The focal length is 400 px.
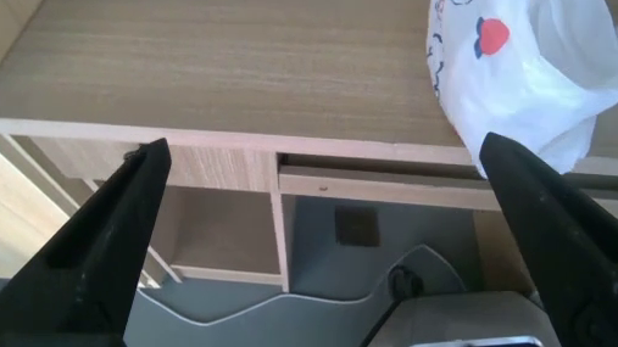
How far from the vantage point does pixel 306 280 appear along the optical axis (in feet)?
3.193

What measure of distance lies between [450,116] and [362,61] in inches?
4.98

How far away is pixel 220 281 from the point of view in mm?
965

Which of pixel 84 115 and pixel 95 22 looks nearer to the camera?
pixel 84 115

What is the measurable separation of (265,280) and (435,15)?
719 millimetres

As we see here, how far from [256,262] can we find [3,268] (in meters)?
0.544

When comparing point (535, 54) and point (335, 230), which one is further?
point (335, 230)

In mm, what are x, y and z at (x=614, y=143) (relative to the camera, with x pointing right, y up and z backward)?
(288, 29, -390)

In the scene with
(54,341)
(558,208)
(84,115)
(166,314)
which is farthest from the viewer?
(166,314)

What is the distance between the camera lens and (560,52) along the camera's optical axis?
1.413ft

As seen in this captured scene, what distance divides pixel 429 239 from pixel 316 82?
74.1cm

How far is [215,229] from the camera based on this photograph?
91.2 cm

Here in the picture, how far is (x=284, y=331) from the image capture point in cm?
91.5

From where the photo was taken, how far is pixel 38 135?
415 mm

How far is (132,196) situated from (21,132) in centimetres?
37.8

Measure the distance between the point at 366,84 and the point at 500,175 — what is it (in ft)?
0.998

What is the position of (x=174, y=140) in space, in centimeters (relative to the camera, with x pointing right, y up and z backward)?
(-13.2, 3.2, -38.5)

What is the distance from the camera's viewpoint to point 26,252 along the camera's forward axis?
0.716 meters

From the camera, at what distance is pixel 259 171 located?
454 millimetres

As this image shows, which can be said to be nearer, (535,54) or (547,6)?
(535,54)

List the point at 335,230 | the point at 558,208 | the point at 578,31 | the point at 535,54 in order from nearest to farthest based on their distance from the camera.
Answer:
the point at 558,208, the point at 535,54, the point at 578,31, the point at 335,230

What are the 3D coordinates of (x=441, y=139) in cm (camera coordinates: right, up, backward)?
(12.4, 3.2, -38.2)

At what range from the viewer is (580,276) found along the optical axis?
0.089 meters
